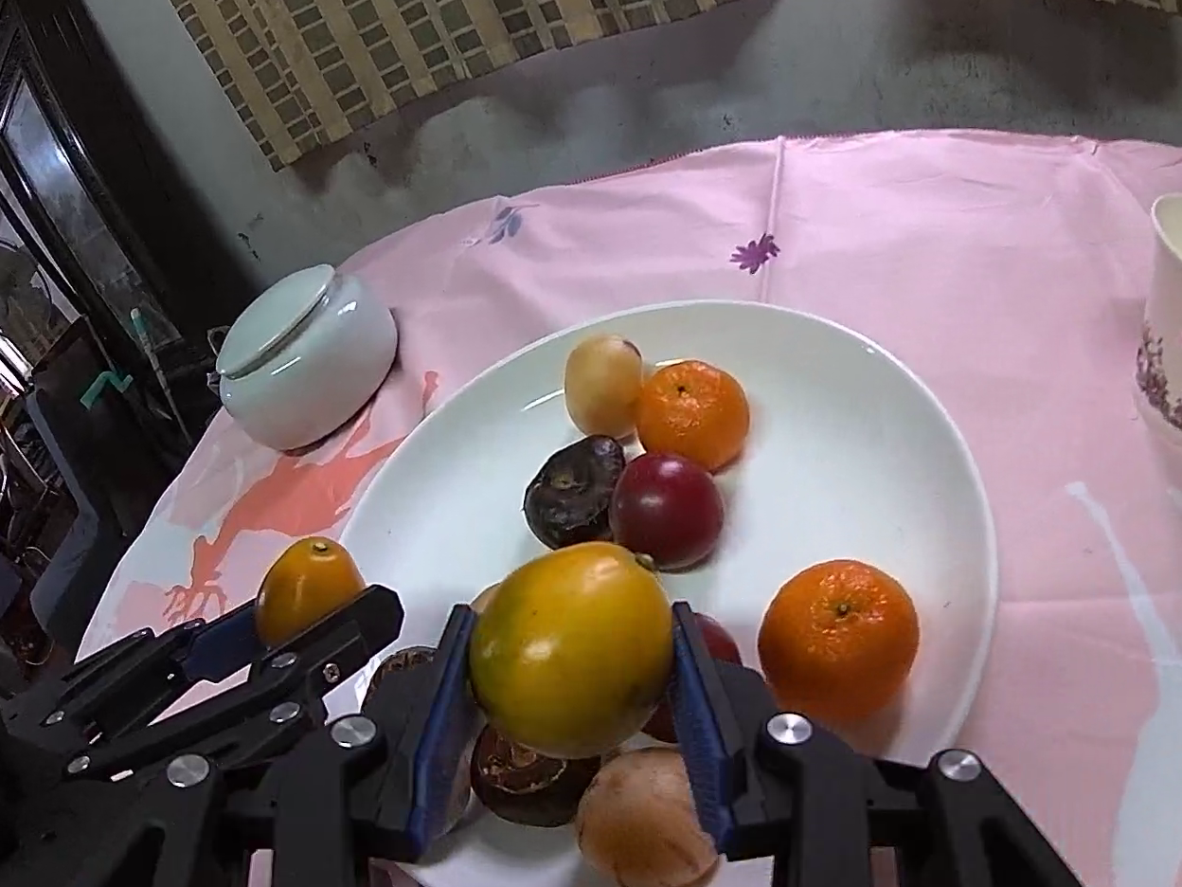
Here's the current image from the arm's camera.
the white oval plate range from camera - 8 inches
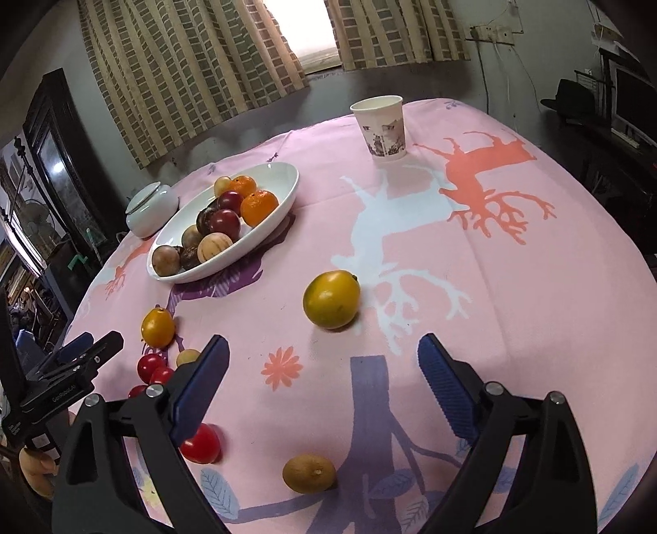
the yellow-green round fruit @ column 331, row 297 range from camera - 6 inches
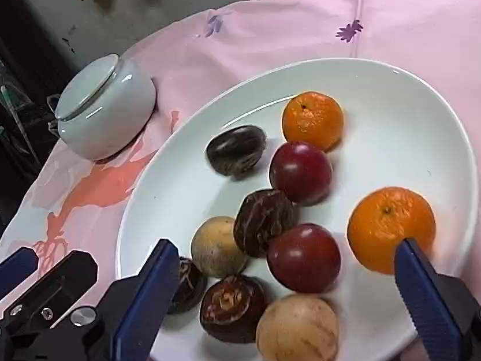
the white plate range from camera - 9 inches
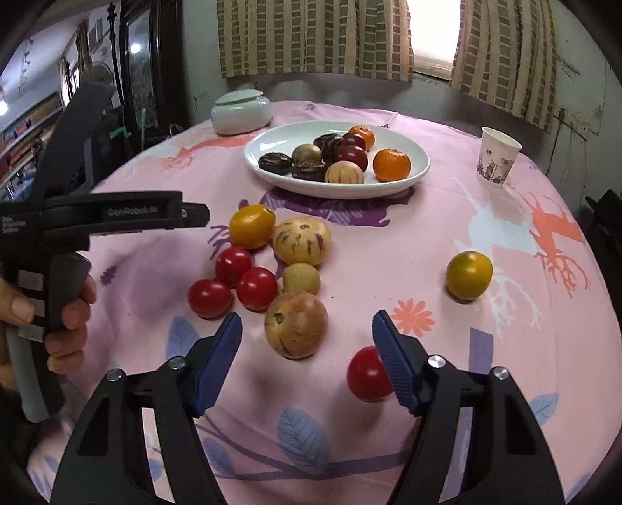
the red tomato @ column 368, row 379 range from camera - 4 inches
